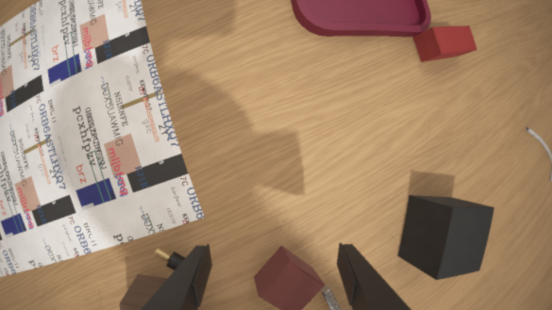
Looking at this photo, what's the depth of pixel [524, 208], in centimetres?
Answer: 24.6
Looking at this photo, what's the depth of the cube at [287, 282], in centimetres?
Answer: 15.9
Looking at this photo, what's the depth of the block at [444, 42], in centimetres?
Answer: 17.7
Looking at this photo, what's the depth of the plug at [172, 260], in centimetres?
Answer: 16.4
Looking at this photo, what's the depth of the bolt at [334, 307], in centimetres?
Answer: 18.8
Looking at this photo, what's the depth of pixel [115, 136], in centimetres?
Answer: 16.5
